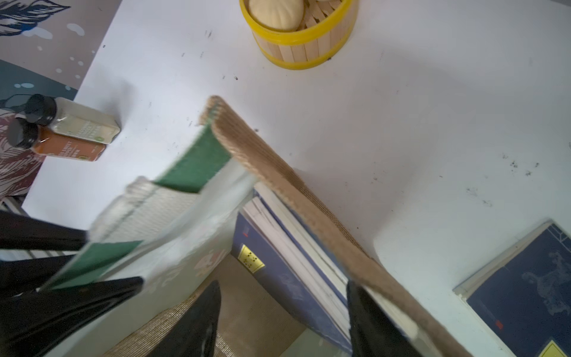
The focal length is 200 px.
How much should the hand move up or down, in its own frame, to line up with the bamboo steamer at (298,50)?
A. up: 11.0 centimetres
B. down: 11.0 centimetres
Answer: A
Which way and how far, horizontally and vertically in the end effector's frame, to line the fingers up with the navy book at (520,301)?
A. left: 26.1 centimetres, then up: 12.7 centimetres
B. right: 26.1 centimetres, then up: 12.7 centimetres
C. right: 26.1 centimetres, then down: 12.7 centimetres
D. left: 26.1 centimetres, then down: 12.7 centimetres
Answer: C
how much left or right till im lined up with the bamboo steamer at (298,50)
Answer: right: 1.7 centimetres
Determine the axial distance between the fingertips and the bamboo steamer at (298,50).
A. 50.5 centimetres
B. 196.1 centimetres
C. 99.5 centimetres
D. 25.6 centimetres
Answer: D
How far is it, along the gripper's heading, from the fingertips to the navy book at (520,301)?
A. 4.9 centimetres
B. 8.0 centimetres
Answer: B
